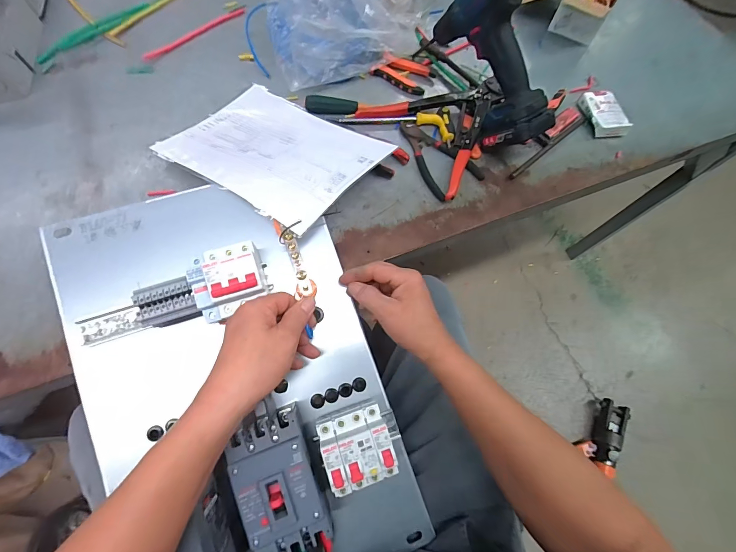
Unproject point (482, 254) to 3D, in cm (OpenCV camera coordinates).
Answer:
(39.0, -7.4, 115.8)

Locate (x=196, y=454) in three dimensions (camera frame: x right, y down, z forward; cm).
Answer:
(-13.0, 13.5, 25.9)

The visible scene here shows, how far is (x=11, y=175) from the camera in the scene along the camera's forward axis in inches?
19.56

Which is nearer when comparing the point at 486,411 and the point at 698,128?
the point at 486,411

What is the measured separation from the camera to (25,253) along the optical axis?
1.480ft

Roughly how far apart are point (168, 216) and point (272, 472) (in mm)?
325

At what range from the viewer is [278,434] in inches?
14.16

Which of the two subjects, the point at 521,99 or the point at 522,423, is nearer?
the point at 522,423

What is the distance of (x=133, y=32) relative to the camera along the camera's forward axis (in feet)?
2.028

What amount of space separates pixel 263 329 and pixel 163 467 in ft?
0.402

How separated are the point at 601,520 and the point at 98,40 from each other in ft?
3.190

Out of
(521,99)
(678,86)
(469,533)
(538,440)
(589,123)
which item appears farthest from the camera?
(678,86)

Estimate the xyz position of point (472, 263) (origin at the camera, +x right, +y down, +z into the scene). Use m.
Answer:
(0.353, -0.042, 1.150)

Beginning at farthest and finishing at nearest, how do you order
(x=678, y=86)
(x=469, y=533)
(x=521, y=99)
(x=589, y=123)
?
(x=678, y=86), (x=589, y=123), (x=521, y=99), (x=469, y=533)

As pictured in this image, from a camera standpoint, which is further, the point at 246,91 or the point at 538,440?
the point at 246,91

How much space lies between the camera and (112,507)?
23.4cm

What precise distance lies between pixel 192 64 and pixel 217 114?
5.46 inches

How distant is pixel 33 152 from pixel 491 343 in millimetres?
1123

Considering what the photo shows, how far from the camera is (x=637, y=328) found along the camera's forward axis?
1.117 m

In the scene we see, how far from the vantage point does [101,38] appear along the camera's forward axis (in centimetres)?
60.6

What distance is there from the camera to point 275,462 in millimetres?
342

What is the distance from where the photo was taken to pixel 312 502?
0.342 meters

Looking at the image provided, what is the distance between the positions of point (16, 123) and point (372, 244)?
1.947 ft
